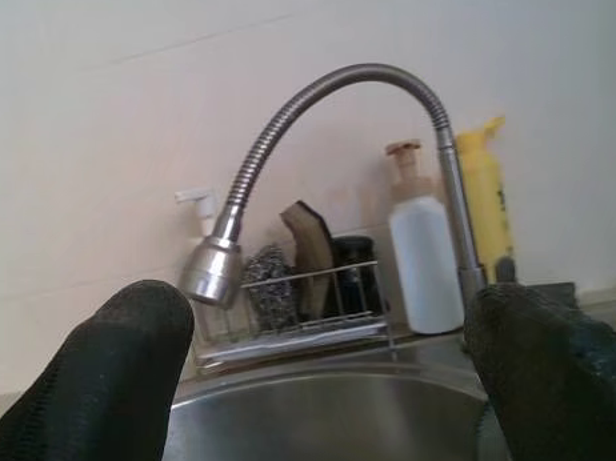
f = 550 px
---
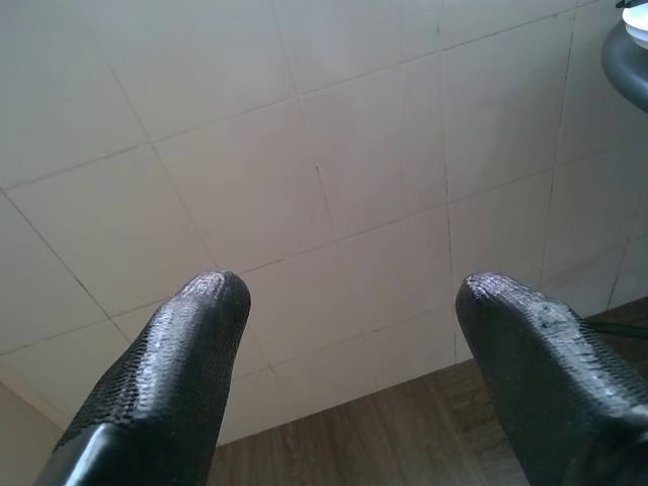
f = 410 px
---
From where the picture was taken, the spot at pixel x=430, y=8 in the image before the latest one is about 0.567 m away.
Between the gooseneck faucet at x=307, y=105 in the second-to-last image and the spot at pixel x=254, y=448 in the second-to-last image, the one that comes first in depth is the gooseneck faucet at x=307, y=105 in the second-to-last image.
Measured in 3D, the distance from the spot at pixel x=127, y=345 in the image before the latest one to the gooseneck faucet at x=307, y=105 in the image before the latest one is 0.361 m.
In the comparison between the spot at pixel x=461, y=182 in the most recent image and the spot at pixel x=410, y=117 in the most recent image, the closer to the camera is the spot at pixel x=410, y=117 in the most recent image.
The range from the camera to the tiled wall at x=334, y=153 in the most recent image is 0.577 m.
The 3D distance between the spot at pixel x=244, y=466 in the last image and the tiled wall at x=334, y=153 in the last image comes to 0.712 m.
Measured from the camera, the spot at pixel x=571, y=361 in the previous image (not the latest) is 0.069 m away.
